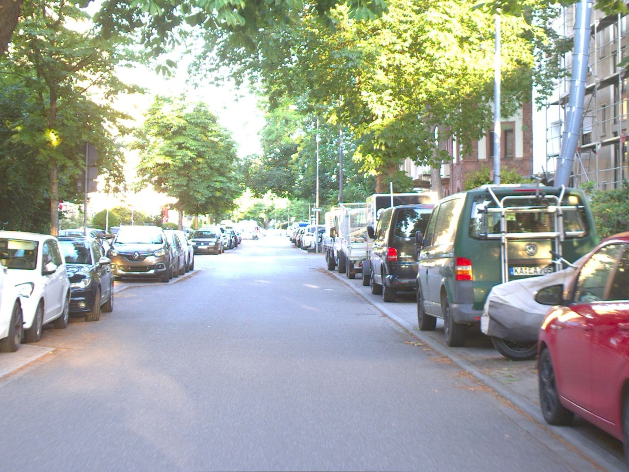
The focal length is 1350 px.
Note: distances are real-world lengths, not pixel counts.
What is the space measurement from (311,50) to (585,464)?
128 ft

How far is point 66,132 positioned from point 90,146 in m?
2.06

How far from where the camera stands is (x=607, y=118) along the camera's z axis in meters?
49.4

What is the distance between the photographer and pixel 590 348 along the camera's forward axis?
882 cm

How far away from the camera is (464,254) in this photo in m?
16.3

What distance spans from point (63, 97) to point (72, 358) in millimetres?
18379

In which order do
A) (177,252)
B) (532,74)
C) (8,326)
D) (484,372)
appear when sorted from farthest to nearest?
(532,74)
(177,252)
(8,326)
(484,372)

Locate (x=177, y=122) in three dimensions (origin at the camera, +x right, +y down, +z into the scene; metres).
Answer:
(-7.99, -6.61, 78.74)

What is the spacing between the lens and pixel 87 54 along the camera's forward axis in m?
31.6

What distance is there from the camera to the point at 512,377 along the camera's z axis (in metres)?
13.2

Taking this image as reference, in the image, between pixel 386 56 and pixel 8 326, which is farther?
pixel 386 56

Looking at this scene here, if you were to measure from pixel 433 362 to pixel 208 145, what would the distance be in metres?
63.7

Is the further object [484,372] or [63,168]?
[63,168]

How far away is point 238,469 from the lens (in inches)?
323

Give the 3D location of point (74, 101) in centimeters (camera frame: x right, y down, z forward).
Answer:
(-596, -331, 3335)

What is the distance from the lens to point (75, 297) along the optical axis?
20.5 m

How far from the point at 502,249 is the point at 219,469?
8.37m

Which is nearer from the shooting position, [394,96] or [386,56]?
[386,56]

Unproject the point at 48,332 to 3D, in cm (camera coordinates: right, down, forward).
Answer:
(-364, 132, 1835)

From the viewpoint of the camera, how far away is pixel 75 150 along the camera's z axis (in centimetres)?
3651

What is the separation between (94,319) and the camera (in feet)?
73.8

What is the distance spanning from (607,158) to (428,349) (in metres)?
34.1

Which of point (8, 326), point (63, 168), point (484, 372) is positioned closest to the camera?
point (484, 372)
